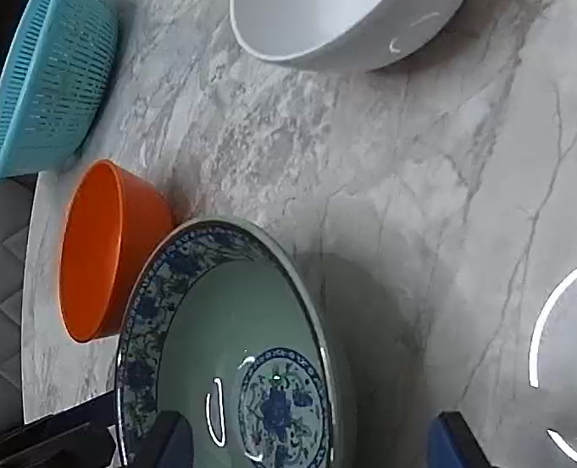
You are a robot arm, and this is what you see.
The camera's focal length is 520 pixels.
**Tell me whether the spot at (575, 194) is closer to the camera than the turquoise plastic colander seen at (51, 68).
[A] No
[B] Yes**
[B] Yes

**Tell me whether the spot at (269, 208) is closer to the camera than the spot at (142, 74).
[A] Yes
[B] No**
[A] Yes

**Tell me whether the spot at (4, 309) is closer to the camera than the spot at (398, 327).
[A] No
[B] Yes**
[A] No

